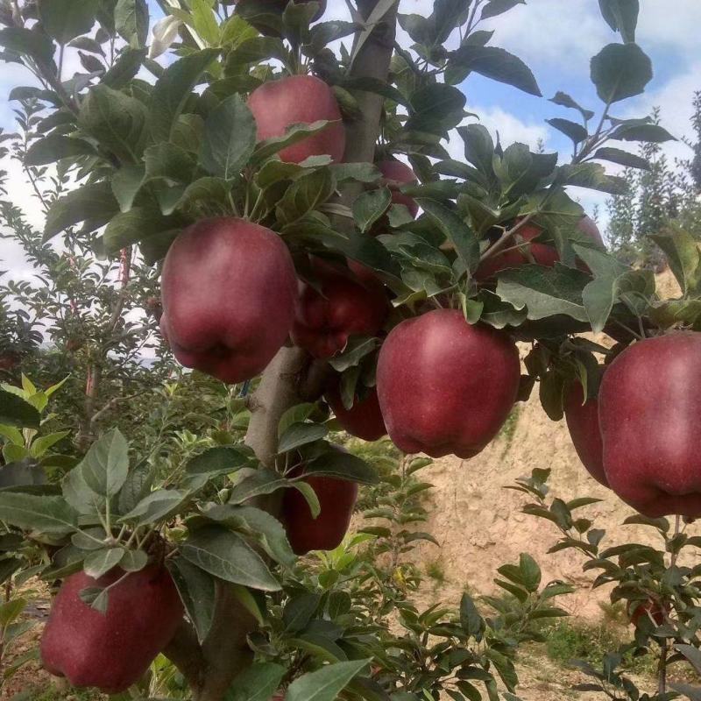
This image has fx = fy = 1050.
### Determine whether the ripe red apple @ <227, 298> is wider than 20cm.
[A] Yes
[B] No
[B]

